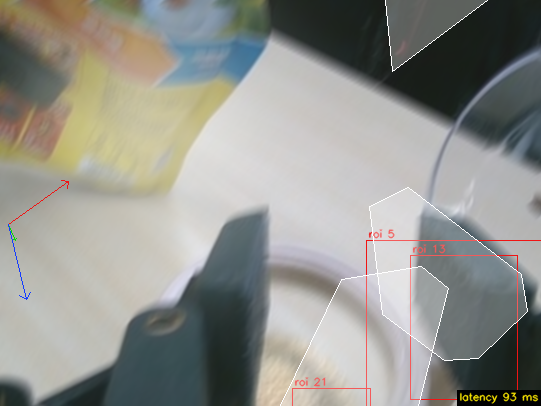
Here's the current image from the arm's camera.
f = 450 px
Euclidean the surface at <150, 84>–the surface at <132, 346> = 7.9 in
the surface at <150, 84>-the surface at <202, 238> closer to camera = the surface at <150, 84>
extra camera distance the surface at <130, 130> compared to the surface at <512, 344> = 7.7 in
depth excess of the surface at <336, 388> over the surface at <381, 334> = 1.1 in
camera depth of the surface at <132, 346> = 2.5 in
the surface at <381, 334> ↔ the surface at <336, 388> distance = 1.6 in
